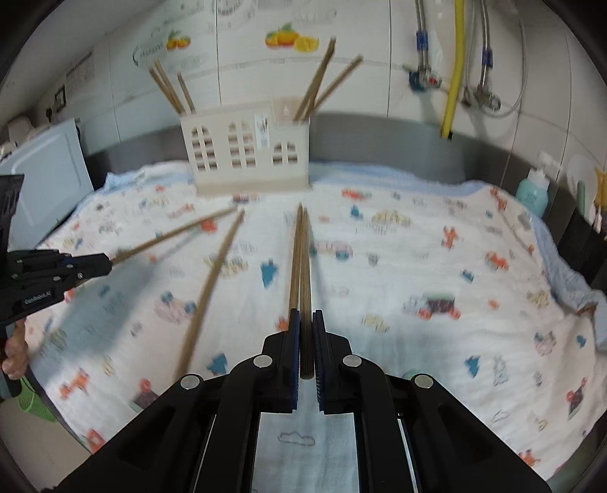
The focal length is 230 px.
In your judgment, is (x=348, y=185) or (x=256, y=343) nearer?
(x=256, y=343)

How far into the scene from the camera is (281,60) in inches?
12.44

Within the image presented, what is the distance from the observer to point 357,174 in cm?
40.4

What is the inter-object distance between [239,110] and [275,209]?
0.496ft

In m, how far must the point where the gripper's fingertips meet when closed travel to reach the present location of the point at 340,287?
0.085

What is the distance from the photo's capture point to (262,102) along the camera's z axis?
256mm

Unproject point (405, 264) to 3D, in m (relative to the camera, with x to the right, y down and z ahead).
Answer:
(0.107, 0.006, 0.227)

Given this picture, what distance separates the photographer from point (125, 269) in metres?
0.226

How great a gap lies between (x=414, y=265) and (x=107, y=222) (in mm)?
496

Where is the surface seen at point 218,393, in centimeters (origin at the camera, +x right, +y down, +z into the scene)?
(-2.7, 4.4, 6.3)

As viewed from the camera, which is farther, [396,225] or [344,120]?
[344,120]

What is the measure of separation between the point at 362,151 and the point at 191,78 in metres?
0.393

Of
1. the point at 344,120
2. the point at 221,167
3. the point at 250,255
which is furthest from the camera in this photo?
the point at 344,120

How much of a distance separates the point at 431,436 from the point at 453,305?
18.0 centimetres

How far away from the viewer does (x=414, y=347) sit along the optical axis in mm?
156

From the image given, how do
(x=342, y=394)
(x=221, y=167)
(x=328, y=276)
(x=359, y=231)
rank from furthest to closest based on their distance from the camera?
(x=221, y=167), (x=359, y=231), (x=328, y=276), (x=342, y=394)

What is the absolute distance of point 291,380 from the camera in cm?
6.8

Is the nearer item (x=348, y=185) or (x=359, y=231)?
(x=359, y=231)

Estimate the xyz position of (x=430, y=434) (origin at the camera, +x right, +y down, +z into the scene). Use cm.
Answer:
(3.2, 4.4, 3.9)

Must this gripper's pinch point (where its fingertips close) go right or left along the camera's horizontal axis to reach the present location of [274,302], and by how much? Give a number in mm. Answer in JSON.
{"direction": "left", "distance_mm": 25}

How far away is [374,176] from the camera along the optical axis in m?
0.403

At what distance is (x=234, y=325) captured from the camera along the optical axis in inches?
6.96

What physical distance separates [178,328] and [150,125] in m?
0.519

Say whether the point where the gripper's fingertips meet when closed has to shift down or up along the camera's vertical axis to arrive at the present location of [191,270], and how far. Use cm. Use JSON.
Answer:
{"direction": "up", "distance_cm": 2.4}

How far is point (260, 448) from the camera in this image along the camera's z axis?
106 millimetres

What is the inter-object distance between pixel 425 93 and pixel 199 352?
0.524 meters

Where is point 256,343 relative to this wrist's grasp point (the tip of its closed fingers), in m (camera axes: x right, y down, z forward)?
(-0.036, 0.028, 0.037)
